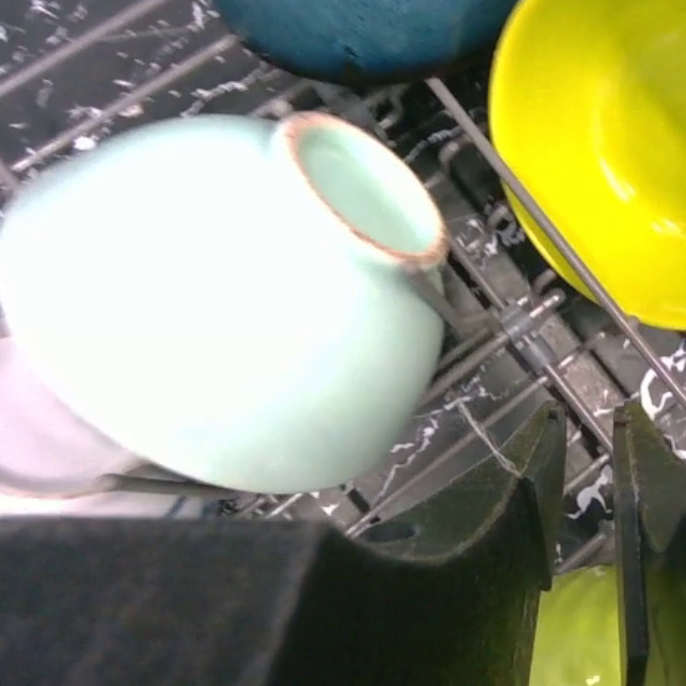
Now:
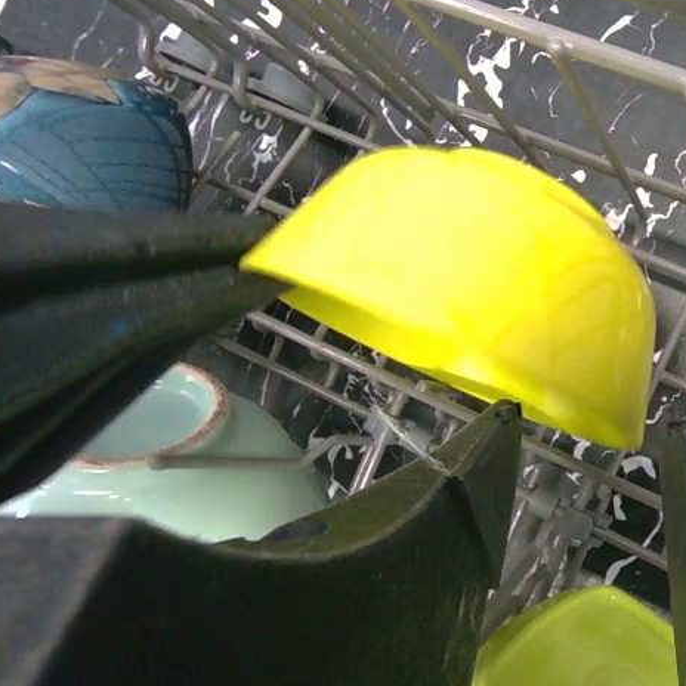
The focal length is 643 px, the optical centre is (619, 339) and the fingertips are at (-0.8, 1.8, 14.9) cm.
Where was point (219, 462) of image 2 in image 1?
[425, 287]
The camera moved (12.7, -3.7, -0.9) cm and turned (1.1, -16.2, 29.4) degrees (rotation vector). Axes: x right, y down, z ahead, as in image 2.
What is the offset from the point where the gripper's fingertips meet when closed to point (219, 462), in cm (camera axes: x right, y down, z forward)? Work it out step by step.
In image 1: (425, 287)
Lens distortion: small
Without the rotation = (425, 287) rotated by (-1.1, 16.2, -29.4) degrees = (607, 354)
Parallax in x = 607 - 219 = 388 px
Pixels from centre = 607 - 619 = -12 px
Depth = (focal length * move right - pixels from centre * move ahead) / parallax = (643 * 12.7 - (-12) * (-0.9)) / 388 = (8166.1 - 10.8) / 388 = 8155.3 / 388 = 21.0 cm
Right of the camera ≈ -13.2 cm
Down from the camera ≈ 4.1 cm
From the fingertips = (right, down, depth) - fingertips = (-13.2, 4.1, 21.0) - (-0.8, 1.8, 14.9) = (-12.4, 2.3, 6.1) cm
Between the fingers? no
